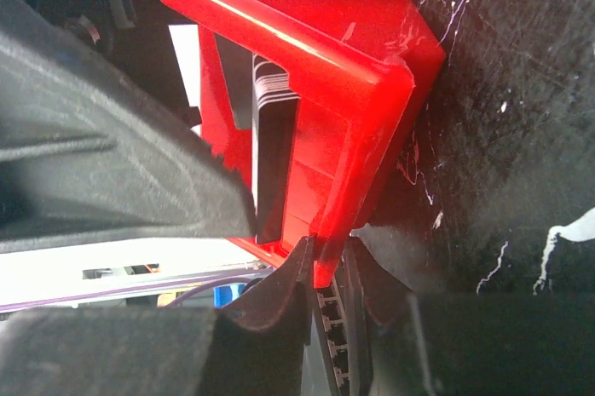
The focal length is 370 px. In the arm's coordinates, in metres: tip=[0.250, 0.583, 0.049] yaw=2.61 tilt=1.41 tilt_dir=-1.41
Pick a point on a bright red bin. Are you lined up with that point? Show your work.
Bright red bin: at (311, 36)
Spot straight below the gripper: (392, 239)
Gap right in the picture ≈ 0.062 m (as if seen from straight overhead; perspective puts the point's pixel left of the landing spot)
Gap up in the picture ≈ 0.056 m
Picture right, in the arm's axes = (cos(yaw), sin(yaw)) = (cos(2.61), sin(2.61)) = (-0.862, 0.507)
Picture up, in the arm's axes = (-sin(yaw), cos(yaw)) = (-0.507, -0.862)
Move = gap right × picture right + gap up × picture up = 0.062 × (-0.862, 0.507) + 0.056 × (-0.507, -0.862) = (-0.082, -0.017) m
Goal = tip + move = (0.250, 0.583) + (-0.082, -0.017) = (0.168, 0.566) m
Distance to move = √((-0.082)² + (-0.017)²) = 0.084 m
Lined up (within 0.02 m)? 0.084 ≥ 0.02, so no
